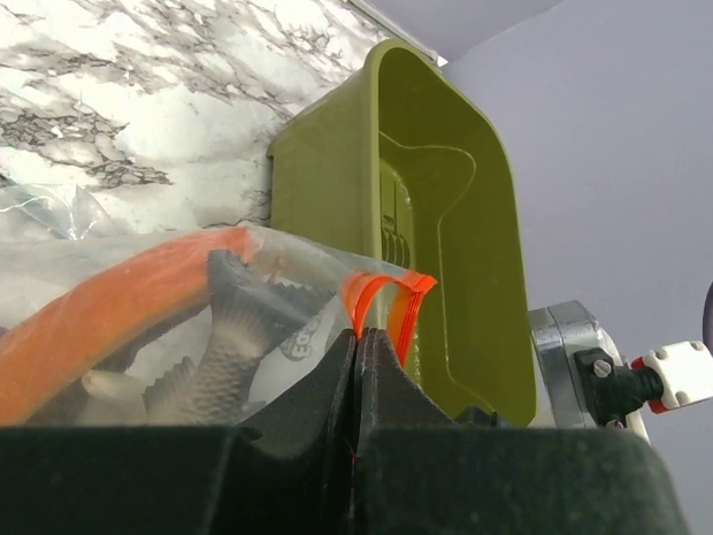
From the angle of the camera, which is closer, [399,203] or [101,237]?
[101,237]

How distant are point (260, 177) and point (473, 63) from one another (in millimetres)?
600

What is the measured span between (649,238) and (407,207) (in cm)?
37.2

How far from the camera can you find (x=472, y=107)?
0.56 m

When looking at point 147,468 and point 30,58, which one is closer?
point 147,468

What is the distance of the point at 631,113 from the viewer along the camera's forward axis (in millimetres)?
747

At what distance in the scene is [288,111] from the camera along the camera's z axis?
0.58m

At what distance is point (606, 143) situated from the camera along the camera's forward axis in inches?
30.22

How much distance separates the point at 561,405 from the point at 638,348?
2.156 ft

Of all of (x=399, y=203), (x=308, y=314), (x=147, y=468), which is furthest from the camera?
(x=399, y=203)

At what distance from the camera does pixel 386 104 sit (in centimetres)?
54.8

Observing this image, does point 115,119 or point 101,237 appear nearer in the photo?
point 101,237

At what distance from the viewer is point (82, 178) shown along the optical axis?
0.39 meters

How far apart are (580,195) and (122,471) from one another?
2.812ft

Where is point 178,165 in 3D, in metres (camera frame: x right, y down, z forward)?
(-0.157, -0.091, 0.453)

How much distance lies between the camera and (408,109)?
1.857 ft

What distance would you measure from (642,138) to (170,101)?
0.66 metres

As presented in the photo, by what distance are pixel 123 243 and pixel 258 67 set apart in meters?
0.28

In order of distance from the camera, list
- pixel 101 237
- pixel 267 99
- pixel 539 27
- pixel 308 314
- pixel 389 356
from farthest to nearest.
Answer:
pixel 539 27 → pixel 267 99 → pixel 101 237 → pixel 308 314 → pixel 389 356

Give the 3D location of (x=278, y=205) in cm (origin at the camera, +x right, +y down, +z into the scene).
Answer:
(-7.4, -5.9, 48.6)

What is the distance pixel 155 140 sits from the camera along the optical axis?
43.9cm

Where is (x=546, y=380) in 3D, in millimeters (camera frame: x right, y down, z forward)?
(66, 39, 168)

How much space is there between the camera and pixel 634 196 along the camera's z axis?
0.74 m
